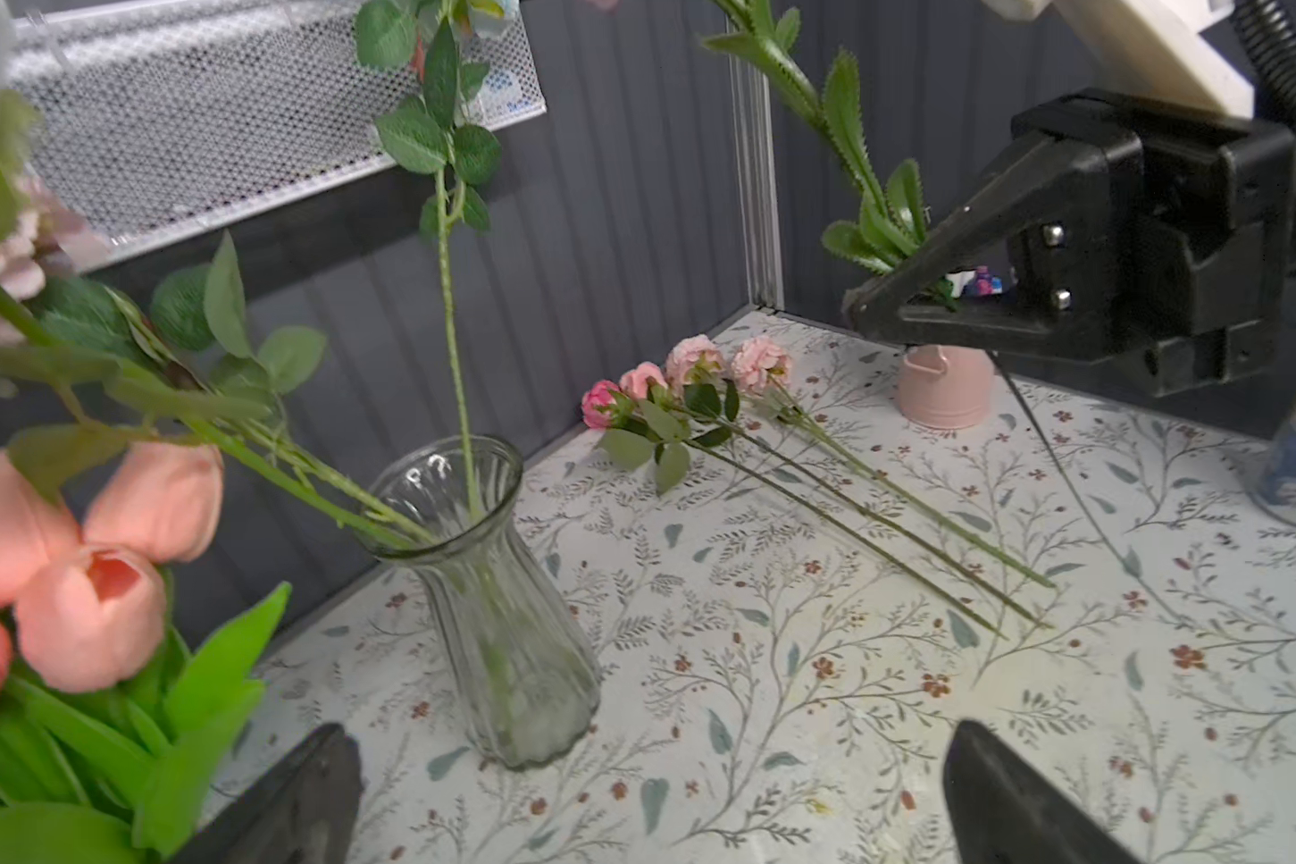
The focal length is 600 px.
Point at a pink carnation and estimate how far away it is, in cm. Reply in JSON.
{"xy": [761, 364], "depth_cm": 70.6}
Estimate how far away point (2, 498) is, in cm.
17.8
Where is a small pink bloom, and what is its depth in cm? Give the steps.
Location: (94, 606)
Edge pixels: (63, 557), (121, 679)
Apparent span = √((121 - 63)² + (679 - 557)²) = 135 px
Real span ≈ 3.9 cm
Distance = focal length · real span / apparent span = 600 · 3.9 / 135 = 17.3 cm
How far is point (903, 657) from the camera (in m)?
0.440
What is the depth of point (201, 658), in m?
0.217
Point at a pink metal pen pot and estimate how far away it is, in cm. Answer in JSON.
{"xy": [940, 390], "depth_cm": 59.9}
